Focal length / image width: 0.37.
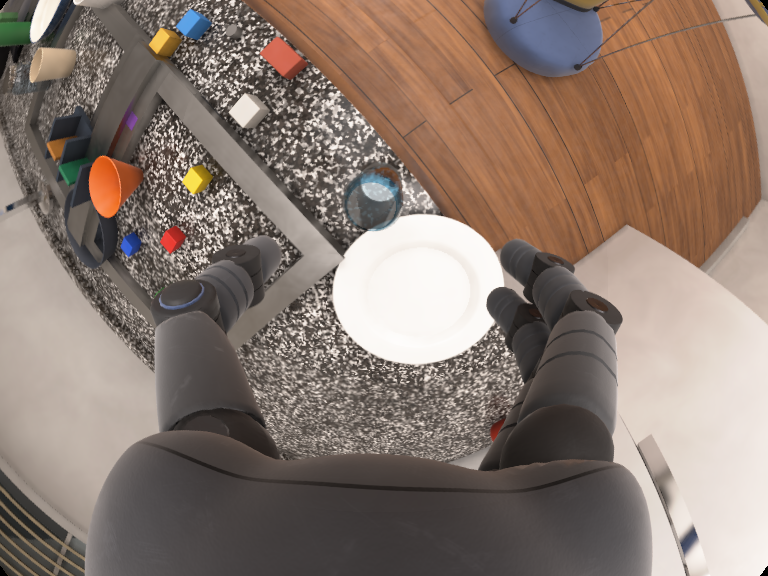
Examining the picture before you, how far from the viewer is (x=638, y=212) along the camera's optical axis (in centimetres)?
117.2

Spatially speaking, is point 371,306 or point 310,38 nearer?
point 371,306

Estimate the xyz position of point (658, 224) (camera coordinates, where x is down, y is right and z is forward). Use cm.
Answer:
(-40.4, 174.7, 118.5)

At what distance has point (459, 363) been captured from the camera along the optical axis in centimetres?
50.4

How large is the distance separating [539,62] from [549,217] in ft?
2.491

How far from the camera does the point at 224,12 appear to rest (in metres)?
0.223

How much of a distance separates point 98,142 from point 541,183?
156.8 centimetres

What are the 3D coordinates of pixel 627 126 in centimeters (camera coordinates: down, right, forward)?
(-86.1, 129.8, 95.0)

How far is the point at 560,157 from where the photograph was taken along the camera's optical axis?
1.098 meters

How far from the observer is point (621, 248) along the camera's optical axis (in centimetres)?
115.7

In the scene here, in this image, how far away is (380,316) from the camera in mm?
452

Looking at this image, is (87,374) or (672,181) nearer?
(87,374)

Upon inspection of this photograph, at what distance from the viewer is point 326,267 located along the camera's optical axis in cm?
39.1

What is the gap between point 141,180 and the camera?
338 mm

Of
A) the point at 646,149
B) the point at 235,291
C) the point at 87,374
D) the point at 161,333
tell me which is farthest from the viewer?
the point at 646,149

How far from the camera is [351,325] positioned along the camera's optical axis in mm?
448

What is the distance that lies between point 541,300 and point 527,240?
140.6 cm

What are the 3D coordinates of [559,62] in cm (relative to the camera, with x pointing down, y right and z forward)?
(-90.4, 70.4, 73.5)

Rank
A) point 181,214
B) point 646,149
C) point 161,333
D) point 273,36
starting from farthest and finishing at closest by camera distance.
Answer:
point 646,149 > point 181,214 > point 273,36 > point 161,333

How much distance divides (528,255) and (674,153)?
2.064m

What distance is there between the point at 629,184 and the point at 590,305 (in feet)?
5.761

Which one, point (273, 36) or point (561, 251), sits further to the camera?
point (561, 251)

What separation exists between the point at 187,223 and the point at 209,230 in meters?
0.048
